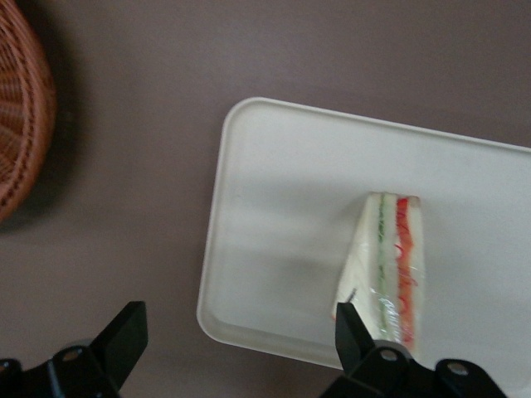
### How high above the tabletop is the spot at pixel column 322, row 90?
0.000 metres

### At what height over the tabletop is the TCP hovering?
0.171 metres

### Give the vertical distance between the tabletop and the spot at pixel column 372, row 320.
0.078 metres

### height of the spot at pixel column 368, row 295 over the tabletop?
0.066 metres

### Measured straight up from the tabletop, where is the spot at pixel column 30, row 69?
0.056 metres

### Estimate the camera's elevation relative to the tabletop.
0.315 metres

